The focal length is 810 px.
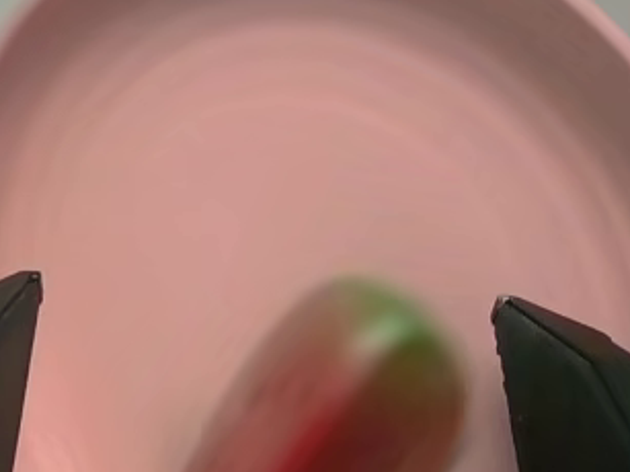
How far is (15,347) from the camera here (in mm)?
106

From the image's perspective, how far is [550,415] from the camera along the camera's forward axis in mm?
111

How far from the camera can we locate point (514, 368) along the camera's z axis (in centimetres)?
12.5

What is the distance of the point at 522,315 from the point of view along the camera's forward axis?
123mm
